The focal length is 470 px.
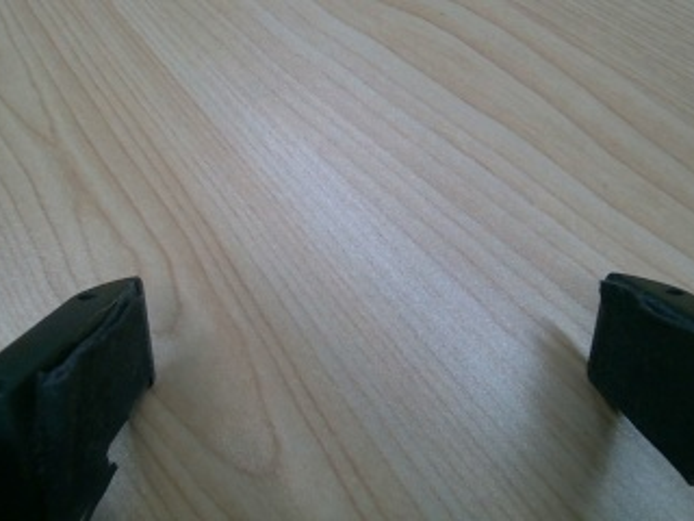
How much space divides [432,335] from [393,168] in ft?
0.147

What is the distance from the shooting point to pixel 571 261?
111 mm

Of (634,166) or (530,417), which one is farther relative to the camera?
(634,166)

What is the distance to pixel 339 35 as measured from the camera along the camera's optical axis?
14.4 cm

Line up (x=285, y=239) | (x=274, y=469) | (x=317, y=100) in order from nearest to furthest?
(x=274, y=469)
(x=285, y=239)
(x=317, y=100)

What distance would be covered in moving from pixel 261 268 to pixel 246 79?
6.1cm

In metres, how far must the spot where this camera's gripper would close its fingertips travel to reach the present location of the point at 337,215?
0.018

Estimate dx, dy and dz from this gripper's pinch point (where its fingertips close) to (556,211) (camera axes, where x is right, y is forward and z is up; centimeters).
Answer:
(4.7, 0.4, 1.8)

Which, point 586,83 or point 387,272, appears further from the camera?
point 586,83

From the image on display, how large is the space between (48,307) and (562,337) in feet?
0.366

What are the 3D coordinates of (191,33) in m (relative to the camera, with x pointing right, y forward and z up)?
(-0.048, 0.143, 0.070)

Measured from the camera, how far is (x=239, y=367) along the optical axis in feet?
0.316

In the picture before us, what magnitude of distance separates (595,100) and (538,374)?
8.3cm

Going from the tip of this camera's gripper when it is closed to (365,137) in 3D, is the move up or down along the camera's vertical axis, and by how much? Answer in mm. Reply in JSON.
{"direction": "up", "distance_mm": 39}

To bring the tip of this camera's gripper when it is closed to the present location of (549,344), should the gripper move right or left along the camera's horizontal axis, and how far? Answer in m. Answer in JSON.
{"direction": "right", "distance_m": 0.039}

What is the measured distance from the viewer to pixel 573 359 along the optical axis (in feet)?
0.328

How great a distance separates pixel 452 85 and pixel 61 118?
109mm

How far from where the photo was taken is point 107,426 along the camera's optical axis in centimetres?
6.7

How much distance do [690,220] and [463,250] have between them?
2.26 inches

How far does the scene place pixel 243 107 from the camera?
12.9 centimetres

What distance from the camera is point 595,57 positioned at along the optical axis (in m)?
0.143

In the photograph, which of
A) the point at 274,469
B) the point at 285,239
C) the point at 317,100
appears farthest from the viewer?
the point at 317,100

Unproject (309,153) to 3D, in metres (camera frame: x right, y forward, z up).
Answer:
(-0.010, 0.123, 0.028)

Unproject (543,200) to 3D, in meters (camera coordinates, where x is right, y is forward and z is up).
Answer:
(0.048, 0.118, 0.015)

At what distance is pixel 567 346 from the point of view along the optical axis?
3.98 inches

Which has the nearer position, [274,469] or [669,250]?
[274,469]

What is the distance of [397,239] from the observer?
0.112 m
